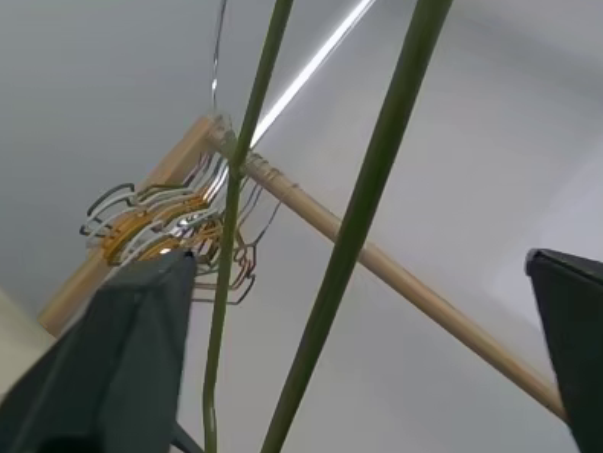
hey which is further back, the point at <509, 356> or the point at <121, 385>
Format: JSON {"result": "point at <509, 356>"}
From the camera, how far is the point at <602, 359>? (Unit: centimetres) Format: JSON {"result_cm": 8.0}
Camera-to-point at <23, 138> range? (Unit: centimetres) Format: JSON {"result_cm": 86.6}
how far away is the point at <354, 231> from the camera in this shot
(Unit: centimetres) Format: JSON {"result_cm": 9.1}
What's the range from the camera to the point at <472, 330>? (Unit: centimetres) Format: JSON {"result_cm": 69.0}
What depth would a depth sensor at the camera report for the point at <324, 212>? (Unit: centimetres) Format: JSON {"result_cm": 72.0}
